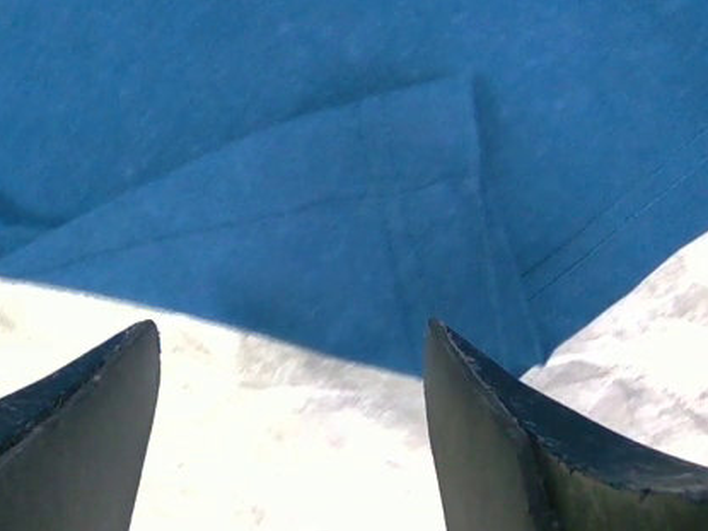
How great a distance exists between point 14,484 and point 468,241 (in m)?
0.136

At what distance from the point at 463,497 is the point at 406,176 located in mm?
93

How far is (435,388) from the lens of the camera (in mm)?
133

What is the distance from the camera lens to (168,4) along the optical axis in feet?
0.517

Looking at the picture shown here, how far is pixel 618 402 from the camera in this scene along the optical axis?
21.6cm

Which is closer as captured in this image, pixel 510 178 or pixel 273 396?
pixel 510 178

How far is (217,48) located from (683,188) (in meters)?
0.130

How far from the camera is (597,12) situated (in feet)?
0.543

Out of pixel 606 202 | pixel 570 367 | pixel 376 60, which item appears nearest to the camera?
pixel 376 60

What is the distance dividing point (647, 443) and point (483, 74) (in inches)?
5.27

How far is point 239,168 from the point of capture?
0.577 feet

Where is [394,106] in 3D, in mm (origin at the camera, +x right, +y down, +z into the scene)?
(10, -41, 172)

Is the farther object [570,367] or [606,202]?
[570,367]

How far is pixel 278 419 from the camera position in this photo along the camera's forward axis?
0.210 meters

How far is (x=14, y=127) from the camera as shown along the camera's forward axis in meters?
0.167

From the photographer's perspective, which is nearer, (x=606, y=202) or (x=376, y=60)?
(x=376, y=60)

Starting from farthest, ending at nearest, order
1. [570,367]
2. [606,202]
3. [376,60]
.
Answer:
[570,367], [606,202], [376,60]

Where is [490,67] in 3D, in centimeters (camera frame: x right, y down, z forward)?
(3.4, -5.0, 17.0)

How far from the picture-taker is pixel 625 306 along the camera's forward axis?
0.202 m

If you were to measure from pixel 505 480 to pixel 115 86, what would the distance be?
0.133m

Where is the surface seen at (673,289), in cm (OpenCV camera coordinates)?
(9.3, 0.7, 20.1)

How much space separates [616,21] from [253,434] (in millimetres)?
155

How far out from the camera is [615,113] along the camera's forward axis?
177mm
